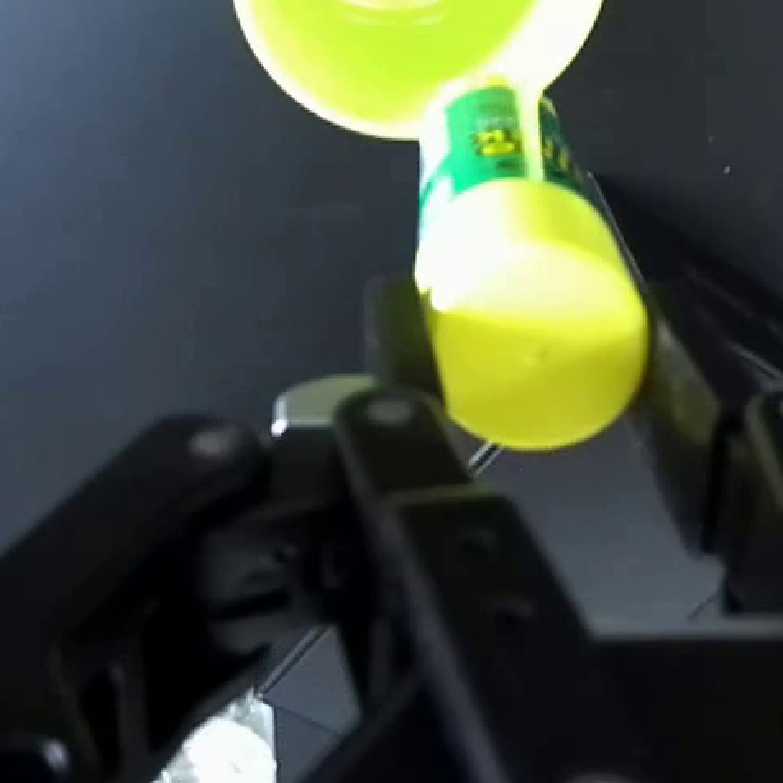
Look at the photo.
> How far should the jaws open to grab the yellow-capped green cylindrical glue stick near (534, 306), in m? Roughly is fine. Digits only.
0.03
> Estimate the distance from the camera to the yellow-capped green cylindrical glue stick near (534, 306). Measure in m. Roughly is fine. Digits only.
0.16
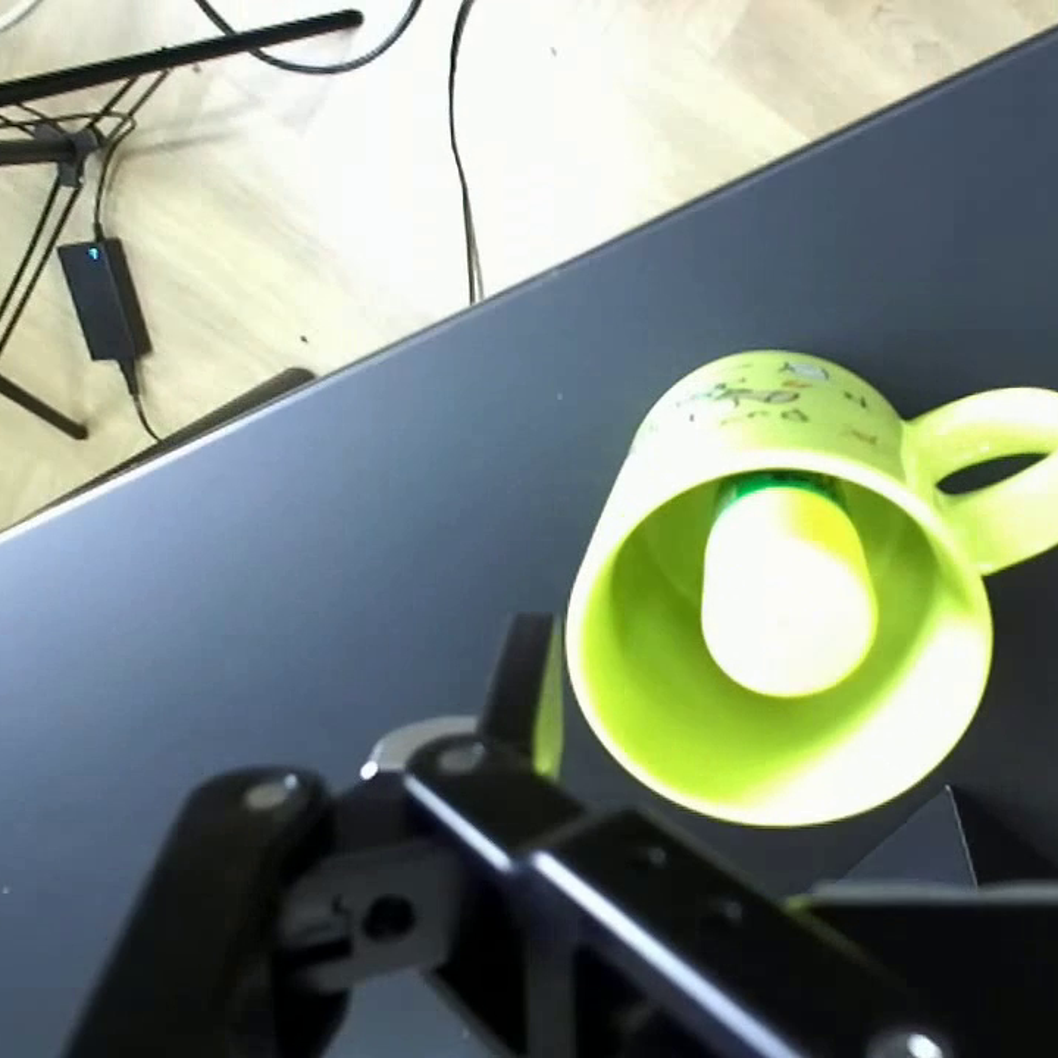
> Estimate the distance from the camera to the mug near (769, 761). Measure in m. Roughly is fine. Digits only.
0.24
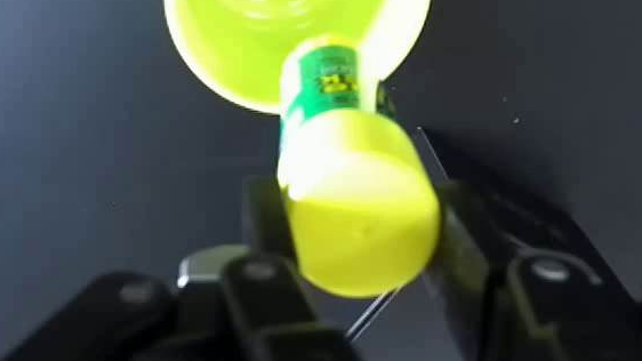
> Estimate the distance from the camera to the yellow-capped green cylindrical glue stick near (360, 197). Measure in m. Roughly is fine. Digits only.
0.16
